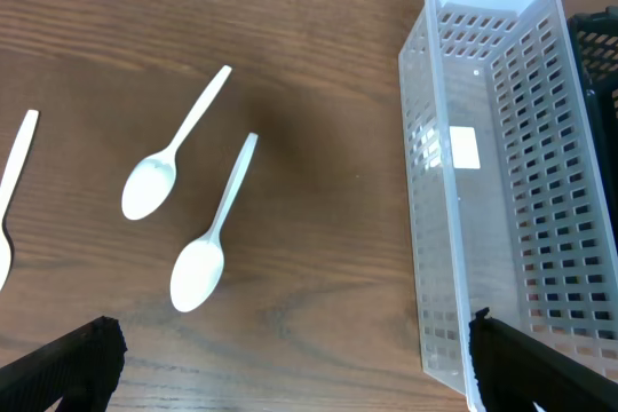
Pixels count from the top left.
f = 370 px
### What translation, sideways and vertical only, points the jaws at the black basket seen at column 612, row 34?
0.307 metres to the right, 0.065 metres up

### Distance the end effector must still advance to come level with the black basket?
approx. 0.322 metres

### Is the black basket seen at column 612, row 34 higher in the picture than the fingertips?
yes

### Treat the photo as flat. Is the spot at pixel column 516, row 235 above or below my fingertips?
above

